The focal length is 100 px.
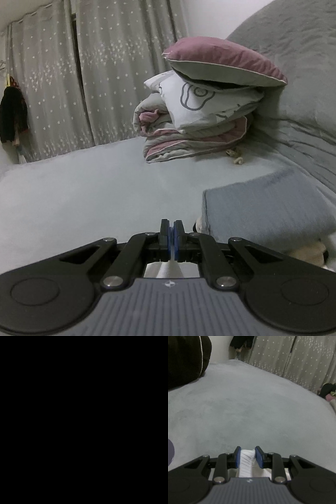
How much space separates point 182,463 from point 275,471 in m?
0.175

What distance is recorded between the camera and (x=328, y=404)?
1.029 metres

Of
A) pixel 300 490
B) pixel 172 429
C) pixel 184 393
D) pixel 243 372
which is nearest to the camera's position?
pixel 300 490

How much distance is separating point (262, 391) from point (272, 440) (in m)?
0.363

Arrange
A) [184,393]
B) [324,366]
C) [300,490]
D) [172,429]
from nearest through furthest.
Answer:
[300,490] < [172,429] < [184,393] < [324,366]

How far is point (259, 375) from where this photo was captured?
922mm

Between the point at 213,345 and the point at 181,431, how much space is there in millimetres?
1992

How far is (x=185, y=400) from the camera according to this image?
30.4cm

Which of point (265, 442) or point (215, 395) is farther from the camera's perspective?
point (215, 395)

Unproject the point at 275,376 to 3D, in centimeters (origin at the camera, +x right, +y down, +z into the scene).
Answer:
(28.2, -53.9, 114.3)

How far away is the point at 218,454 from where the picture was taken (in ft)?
0.628

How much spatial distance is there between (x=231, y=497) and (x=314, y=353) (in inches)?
98.33

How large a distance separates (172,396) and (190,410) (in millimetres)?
140

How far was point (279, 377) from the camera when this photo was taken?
47.19 inches

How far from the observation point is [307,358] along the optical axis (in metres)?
1.652

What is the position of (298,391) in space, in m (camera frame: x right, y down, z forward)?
(0.445, -0.278, 0.877)

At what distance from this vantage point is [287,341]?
162.9 centimetres

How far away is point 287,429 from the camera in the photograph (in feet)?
1.084

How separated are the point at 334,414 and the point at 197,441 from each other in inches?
42.73

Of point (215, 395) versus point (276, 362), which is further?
point (276, 362)

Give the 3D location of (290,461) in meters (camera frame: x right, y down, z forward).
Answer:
(0.038, 0.040, 0.089)

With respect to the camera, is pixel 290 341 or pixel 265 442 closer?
pixel 265 442

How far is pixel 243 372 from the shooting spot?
2.720ft
